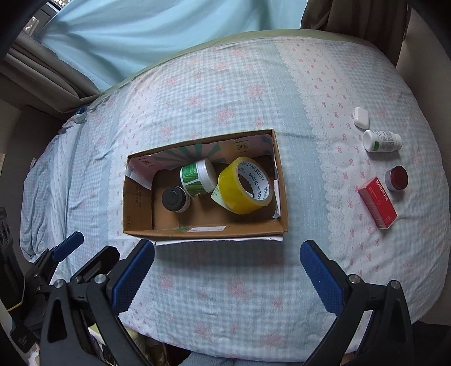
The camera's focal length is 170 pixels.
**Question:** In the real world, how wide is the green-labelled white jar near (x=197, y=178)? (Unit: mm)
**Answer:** The green-labelled white jar near (x=197, y=178): about 69mm.

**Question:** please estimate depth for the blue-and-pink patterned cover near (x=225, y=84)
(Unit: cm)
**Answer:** Roughly 41.7cm.

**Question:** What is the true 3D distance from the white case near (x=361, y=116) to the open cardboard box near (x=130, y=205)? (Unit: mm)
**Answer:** About 575mm.

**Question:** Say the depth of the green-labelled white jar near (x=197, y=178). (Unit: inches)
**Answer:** Estimated at 12.5in.

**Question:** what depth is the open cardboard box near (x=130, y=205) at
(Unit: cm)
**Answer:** 33.6cm, roughly.

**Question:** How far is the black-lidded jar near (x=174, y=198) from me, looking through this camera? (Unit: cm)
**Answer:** The black-lidded jar near (x=174, y=198) sits about 34.3cm away.

